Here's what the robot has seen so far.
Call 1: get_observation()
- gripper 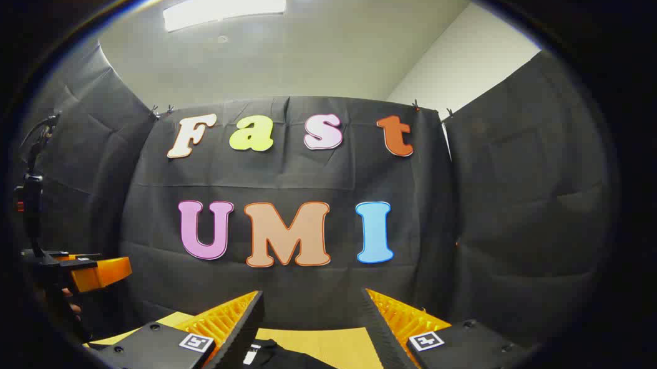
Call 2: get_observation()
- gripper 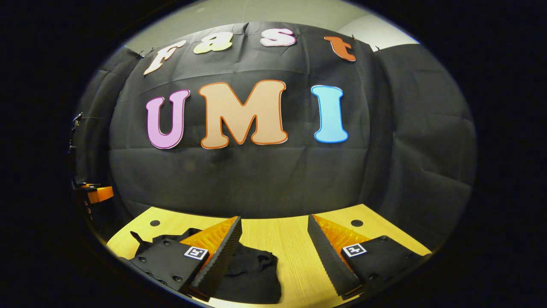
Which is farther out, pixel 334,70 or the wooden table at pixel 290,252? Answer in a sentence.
When pixel 334,70 and the wooden table at pixel 290,252 are compared by camera distance, the farther is pixel 334,70.
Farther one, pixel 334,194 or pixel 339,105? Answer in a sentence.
When pixel 334,194 and pixel 339,105 are compared by camera distance, the farther is pixel 334,194.
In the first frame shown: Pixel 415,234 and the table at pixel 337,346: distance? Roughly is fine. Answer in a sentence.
The straight-line distance between pixel 415,234 and the table at pixel 337,346 is 67 cm.
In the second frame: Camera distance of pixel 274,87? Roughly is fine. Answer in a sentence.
The depth of pixel 274,87 is 50 cm.
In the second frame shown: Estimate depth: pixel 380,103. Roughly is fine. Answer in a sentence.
From the lens, pixel 380,103 is about 52 cm away.
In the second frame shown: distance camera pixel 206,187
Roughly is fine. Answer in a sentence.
Pixel 206,187 sits 59 cm from the camera.
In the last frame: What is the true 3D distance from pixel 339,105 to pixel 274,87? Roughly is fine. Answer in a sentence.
The direct distance between pixel 339,105 and pixel 274,87 works out to 30 cm.
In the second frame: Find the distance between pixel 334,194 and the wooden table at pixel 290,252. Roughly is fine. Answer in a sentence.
The distance of pixel 334,194 from the wooden table at pixel 290,252 is about 39 cm.
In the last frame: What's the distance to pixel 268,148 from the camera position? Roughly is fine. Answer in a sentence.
From where the picture was taken, pixel 268,148 is about 57 cm away.
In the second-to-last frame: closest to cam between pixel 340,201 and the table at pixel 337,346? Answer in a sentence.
Of pixel 340,201 and the table at pixel 337,346, the one in front from the camera's view is the table at pixel 337,346.
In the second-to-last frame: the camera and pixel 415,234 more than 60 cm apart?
Yes.
